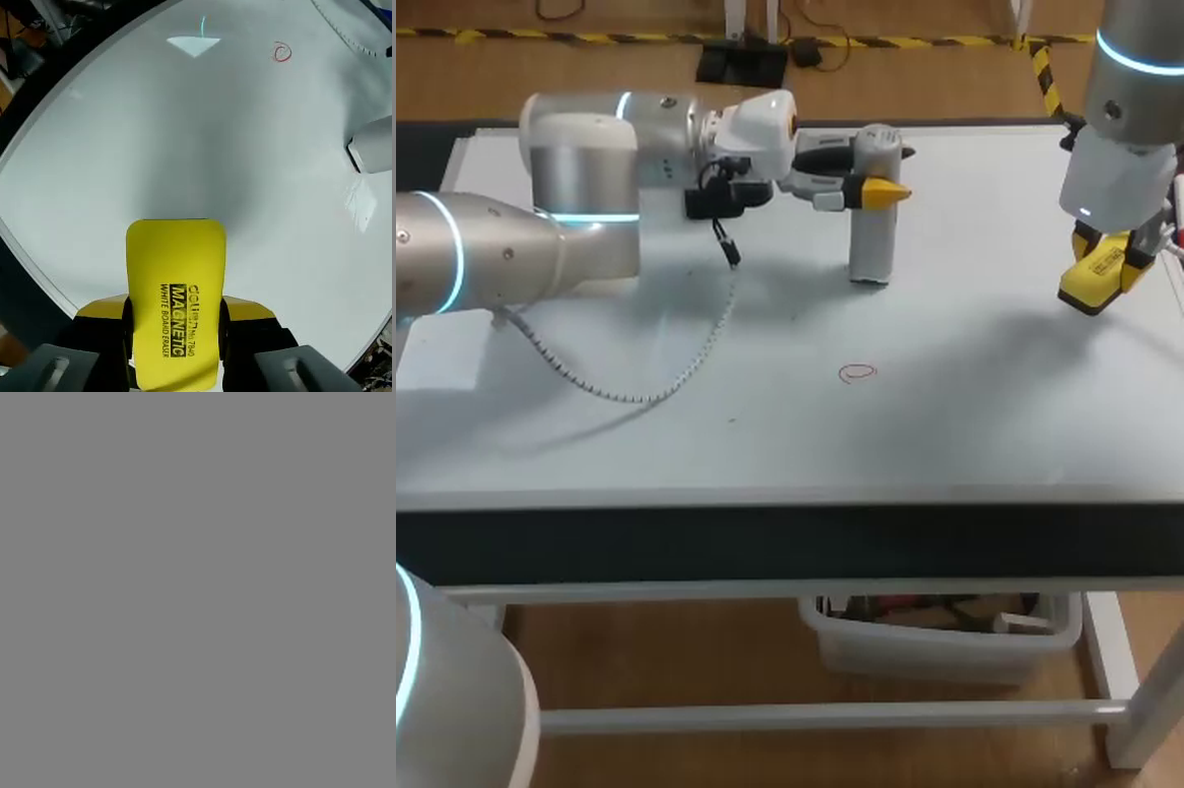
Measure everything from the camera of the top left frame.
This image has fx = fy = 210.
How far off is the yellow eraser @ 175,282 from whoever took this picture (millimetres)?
88mm.

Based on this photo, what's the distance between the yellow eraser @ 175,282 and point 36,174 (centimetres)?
19.0cm.

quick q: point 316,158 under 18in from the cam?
Yes.

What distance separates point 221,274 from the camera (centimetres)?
9.2cm.

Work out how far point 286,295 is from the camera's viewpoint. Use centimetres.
19.1cm.

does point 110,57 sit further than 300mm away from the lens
No.

